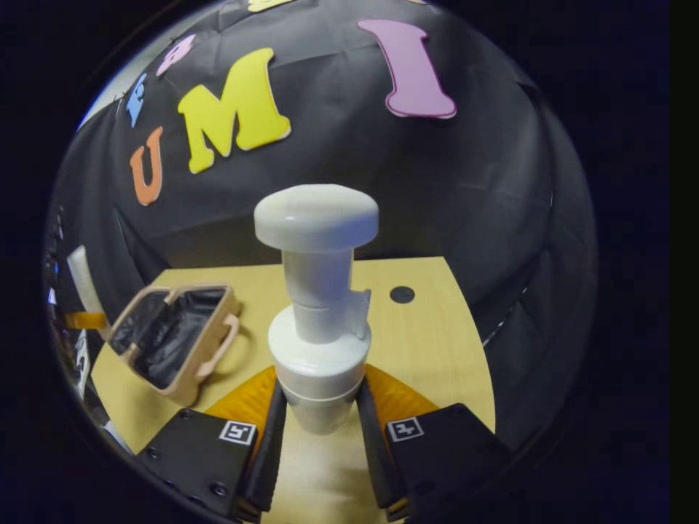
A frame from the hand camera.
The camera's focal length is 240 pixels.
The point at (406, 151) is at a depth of 493 mm.
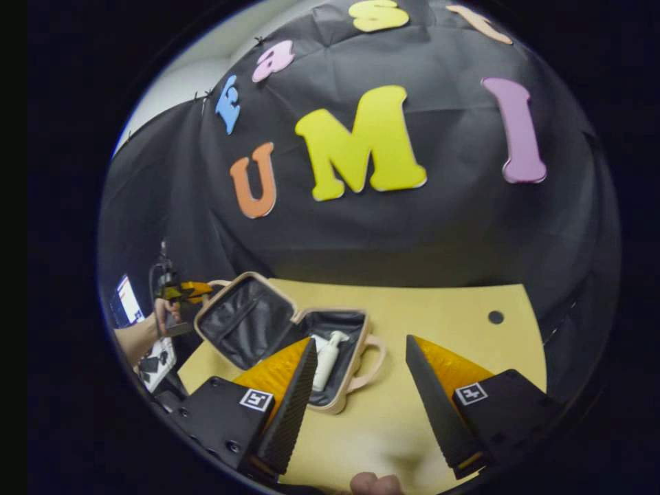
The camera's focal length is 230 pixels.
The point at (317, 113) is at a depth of 572 mm.
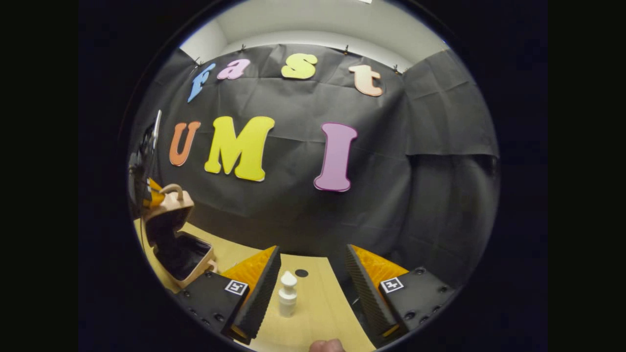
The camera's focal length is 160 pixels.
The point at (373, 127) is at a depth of 658 mm.
